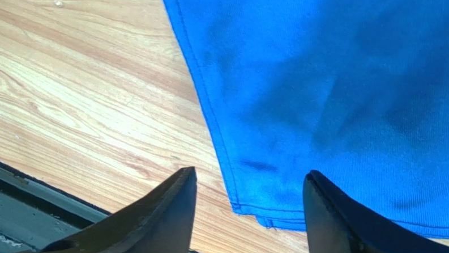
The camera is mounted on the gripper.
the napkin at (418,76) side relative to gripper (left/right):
right
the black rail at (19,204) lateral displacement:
left 18.5 centimetres
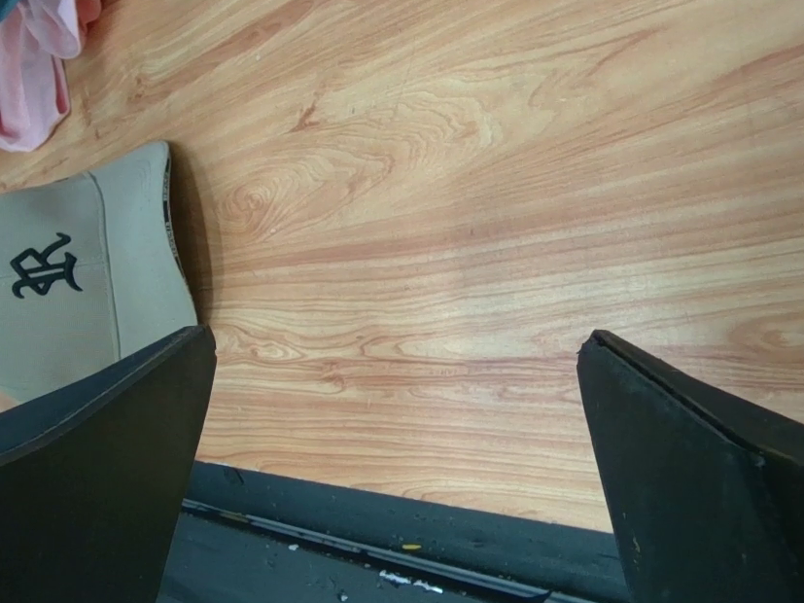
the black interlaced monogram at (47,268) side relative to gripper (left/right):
left
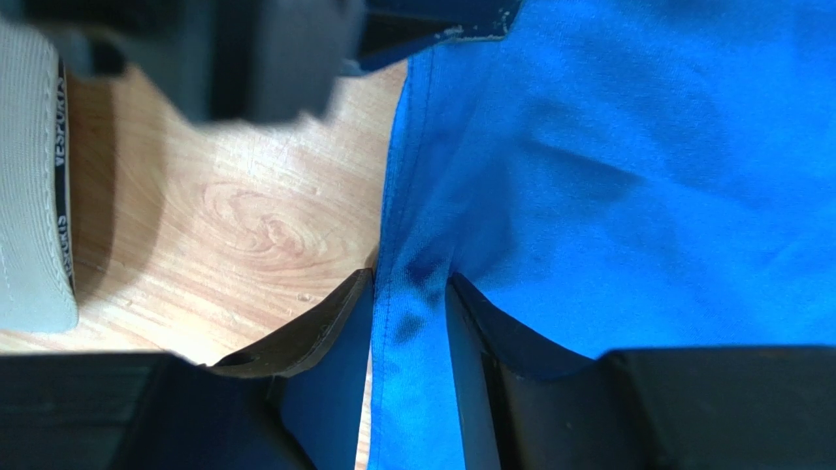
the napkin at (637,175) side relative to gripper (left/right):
right
